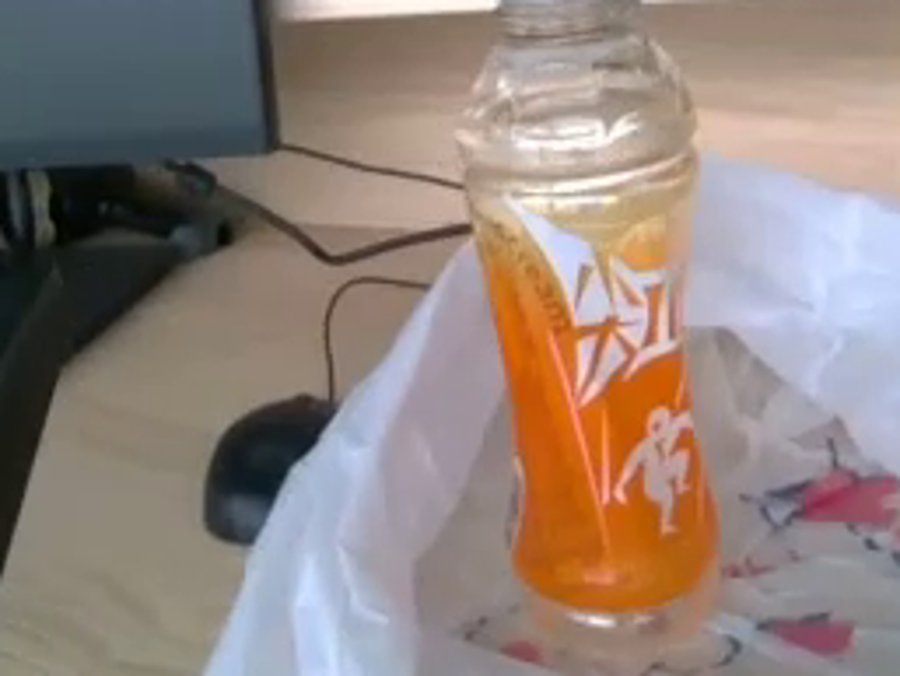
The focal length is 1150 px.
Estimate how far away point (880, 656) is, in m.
0.362
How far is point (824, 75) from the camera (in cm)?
60.0
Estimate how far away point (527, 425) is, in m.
0.354
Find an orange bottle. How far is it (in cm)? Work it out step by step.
Position in the image: (576, 124)
Edge pixels: (483, 267), (686, 251)
Size in the image = sqrt((686 - 483)^2 + (267 - 251)^2) = 204 px
Real size: about 5.8 cm
Depth = focal length * real size / size in the image = 1150 * 5.8 / 204 = 32.7 cm
